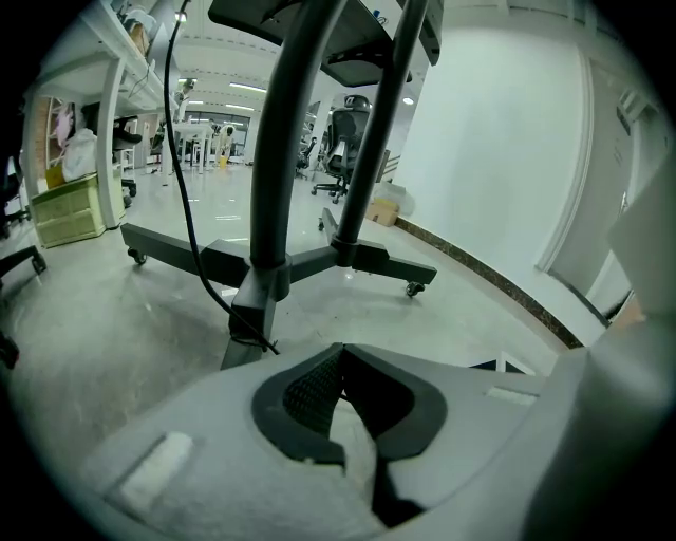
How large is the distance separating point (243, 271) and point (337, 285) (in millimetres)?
264

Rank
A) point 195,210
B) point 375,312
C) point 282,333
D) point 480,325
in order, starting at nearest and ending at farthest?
point 282,333, point 375,312, point 480,325, point 195,210

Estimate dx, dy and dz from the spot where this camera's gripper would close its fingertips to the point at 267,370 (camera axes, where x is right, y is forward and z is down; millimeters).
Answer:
(-42, -45, -4)

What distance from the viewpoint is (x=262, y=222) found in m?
0.174

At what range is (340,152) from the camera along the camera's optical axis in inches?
56.01

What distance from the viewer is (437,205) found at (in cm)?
113.5

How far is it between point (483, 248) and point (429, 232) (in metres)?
0.444

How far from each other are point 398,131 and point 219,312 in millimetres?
5325

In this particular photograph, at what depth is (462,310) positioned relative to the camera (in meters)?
0.493

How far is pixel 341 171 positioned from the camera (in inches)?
58.77

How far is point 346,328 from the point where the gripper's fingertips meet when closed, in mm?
220

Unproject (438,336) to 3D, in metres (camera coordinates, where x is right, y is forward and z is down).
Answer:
(0.258, 0.355, 0.179)

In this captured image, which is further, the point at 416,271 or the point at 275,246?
the point at 416,271

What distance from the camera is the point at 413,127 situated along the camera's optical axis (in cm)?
110.5

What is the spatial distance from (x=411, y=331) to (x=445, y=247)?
108.4 centimetres

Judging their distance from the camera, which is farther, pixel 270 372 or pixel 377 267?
pixel 377 267

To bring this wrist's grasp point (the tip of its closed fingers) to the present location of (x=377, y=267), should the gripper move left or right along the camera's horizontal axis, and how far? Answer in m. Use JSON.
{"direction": "right", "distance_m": 0.087}

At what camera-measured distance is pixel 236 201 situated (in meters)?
0.868

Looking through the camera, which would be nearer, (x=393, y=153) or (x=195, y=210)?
(x=195, y=210)

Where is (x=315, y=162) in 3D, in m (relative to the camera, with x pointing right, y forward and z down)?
(-0.648, 3.803, -2.842)

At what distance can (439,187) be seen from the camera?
108.8cm

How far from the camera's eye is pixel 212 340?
20.6cm

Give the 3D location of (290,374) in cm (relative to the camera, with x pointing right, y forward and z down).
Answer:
(-2.2, 6.2, 4.8)

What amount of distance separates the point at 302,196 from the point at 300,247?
119.1cm

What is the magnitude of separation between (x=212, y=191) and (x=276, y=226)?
1.332 meters

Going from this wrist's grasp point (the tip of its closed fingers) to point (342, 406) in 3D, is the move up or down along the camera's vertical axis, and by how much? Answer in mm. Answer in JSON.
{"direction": "down", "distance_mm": 154}

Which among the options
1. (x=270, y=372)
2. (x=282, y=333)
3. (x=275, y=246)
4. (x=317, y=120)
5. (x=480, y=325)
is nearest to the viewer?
(x=270, y=372)
